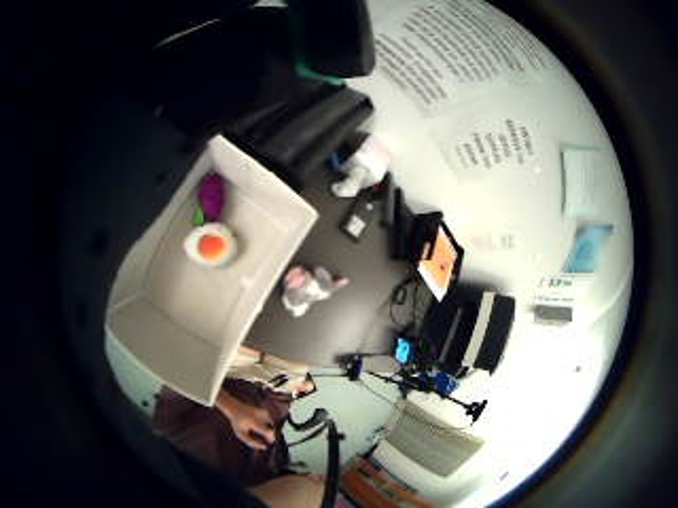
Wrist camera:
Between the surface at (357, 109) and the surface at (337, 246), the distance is 39.5 cm.
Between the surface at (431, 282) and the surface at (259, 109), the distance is 77.9 cm.
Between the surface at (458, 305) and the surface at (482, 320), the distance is 22.2 cm.
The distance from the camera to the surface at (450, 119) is 27.7 cm.
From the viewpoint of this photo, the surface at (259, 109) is 20.4 cm away.
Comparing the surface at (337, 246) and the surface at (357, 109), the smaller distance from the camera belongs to the surface at (357, 109).
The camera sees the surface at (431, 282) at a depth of 61.8 cm.
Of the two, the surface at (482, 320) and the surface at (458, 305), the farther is the surface at (458, 305).
